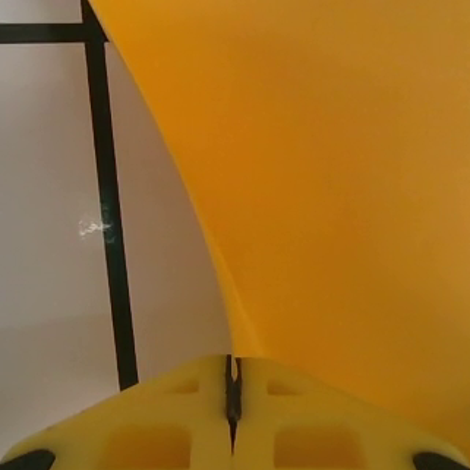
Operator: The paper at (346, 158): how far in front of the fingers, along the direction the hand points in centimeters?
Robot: 2.8
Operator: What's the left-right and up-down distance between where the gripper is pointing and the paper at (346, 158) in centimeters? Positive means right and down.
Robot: [2.1, -2.8]
